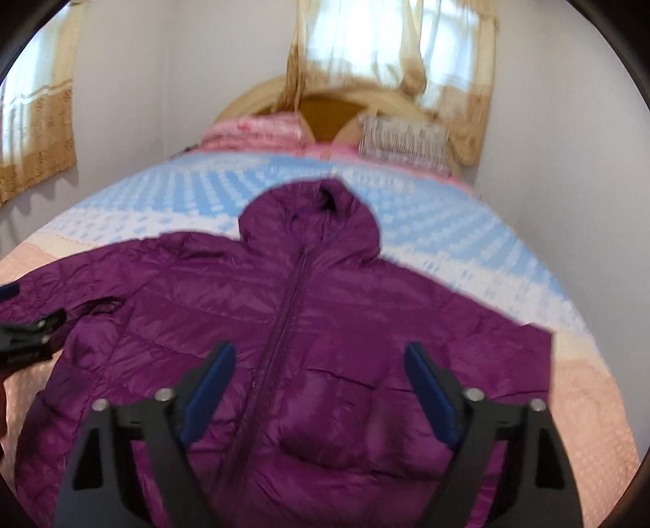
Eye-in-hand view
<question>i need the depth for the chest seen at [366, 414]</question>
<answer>approximately 17 centimetres</answer>
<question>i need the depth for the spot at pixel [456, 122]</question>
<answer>approximately 125 centimetres</answer>
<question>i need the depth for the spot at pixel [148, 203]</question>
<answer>approximately 51 centimetres</answer>
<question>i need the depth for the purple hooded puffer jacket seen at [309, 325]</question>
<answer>approximately 24 centimetres</answer>
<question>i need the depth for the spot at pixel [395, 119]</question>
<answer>approximately 128 centimetres</answer>
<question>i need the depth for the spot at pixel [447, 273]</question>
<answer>approximately 38 centimetres</answer>
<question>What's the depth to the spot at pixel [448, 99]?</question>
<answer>approximately 118 centimetres</answer>
